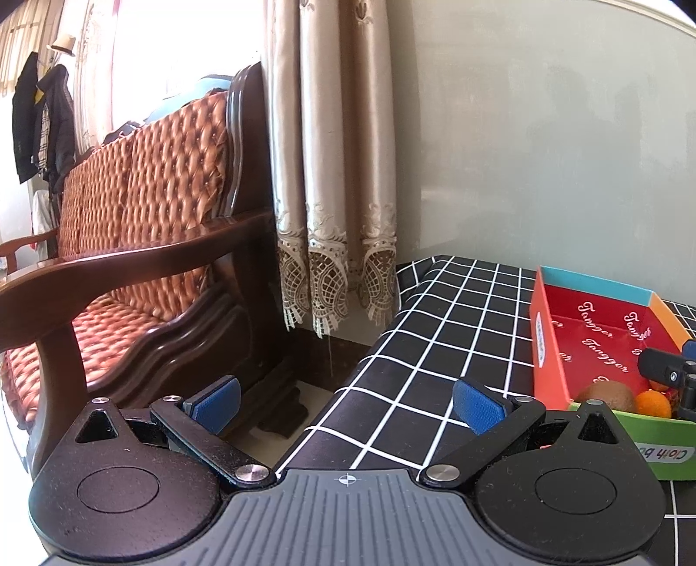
1. distance camera the curtain seen at x=330, y=173
478 millimetres
2. The spot at x=512, y=247 nearer to the lens than the spot at x=514, y=449?
No
3. So how far away from us is the wooden sofa seen at x=130, y=270 in this picture?
359 millimetres
4. Is it the spot at x=189, y=81 or the spot at x=369, y=182 that's farther from the camera?
The spot at x=189, y=81
5. Can you tell how far the spot at x=100, y=153 is from the camera?
860 millimetres
6. Which one is closer up, the spot at x=464, y=131 or the spot at x=394, y=419?
The spot at x=394, y=419
7. If you stretched a string from the curtain seen at x=330, y=173 straight to the spot at x=189, y=81, how long would it be?
838 millimetres
8. I'm wondering how far the wooden sofa seen at x=130, y=270 is from the spot at x=514, y=449.
446 millimetres
